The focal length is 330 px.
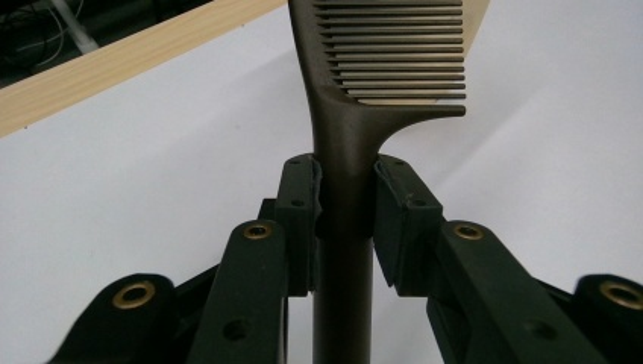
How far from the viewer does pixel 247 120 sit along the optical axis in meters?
0.245

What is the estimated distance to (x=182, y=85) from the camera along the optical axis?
0.268 metres

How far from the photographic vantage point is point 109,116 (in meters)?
0.248

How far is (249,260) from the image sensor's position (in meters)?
0.064

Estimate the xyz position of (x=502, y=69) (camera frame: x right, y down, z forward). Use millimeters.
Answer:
(156, -96, 279)

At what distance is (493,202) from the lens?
205 mm

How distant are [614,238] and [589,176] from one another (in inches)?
1.78

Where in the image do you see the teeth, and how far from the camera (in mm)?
(395, 52), 105 mm

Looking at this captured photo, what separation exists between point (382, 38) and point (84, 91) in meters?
0.307

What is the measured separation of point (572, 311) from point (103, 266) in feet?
0.680

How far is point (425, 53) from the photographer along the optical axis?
0.343 feet

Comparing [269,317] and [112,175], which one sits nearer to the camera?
[269,317]

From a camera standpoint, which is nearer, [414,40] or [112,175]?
[414,40]

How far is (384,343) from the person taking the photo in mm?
160

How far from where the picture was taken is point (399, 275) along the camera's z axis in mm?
81

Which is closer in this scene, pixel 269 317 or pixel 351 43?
pixel 269 317

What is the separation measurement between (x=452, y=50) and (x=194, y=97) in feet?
0.694

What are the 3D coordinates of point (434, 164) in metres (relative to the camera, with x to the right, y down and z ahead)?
(0.077, -0.011, 0.221)
